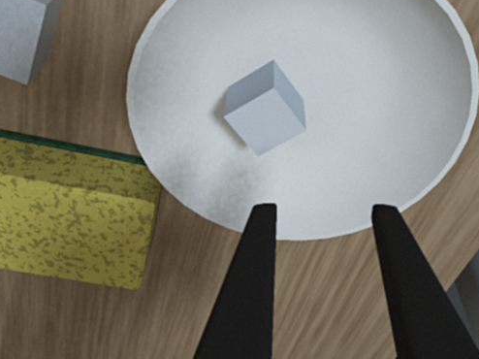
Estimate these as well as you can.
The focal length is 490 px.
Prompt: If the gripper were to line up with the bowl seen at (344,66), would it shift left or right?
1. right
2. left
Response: 1. right

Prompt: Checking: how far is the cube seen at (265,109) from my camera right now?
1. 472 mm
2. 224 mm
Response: 2. 224 mm

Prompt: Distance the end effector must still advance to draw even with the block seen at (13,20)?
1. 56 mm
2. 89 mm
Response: 2. 89 mm

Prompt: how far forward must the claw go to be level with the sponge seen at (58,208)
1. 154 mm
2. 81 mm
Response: 2. 81 mm

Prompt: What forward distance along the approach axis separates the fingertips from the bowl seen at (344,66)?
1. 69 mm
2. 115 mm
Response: 2. 115 mm

